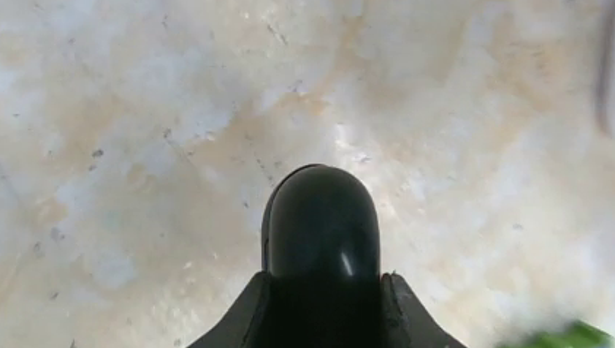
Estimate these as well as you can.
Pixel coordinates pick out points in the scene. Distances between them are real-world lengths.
Prompt: I'm wondering how far pixel column 53, row 278 is from pixel column 517, row 104.
Response: 0.182 metres.

Prompt: Depth of pixel column 53, row 278 minus depth of pixel column 354, row 307?
Response: 0.072 metres.

Prompt: Could you estimate how far pixel column 253, row 2 is from the camera?
Response: 0.211 metres.

Prompt: Camera-wise, pixel column 218, row 218 or pixel column 517, row 104, which is closer?
Response: Pixel column 218, row 218.

Prompt: does pixel column 117, row 326 exceed 0.32 metres in distance from the camera
Response: Nope.

